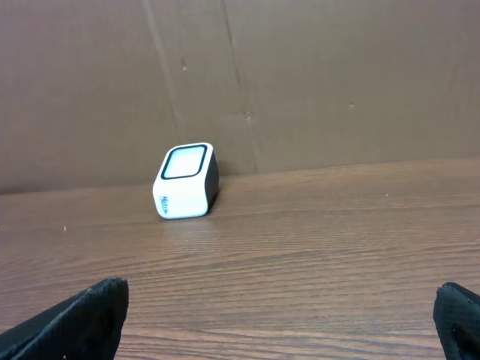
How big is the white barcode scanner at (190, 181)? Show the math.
Physical span ~ 10.6 cm
Edge pixels: (155, 181), (218, 181)
Span in the image = 218 - 155 = 63 px
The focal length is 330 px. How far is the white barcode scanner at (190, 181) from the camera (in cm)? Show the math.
Depth = focal length * physical span / span in the image = 330 * 10.6 / 63 = 55.5 cm
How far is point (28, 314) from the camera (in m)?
0.383
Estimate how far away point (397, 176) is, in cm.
55.1
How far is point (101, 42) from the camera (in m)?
0.609
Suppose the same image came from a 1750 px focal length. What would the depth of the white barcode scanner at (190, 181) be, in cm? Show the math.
Depth = focal length * physical span / span in the image = 1750 * 10.6 / 63 = 294.4 cm
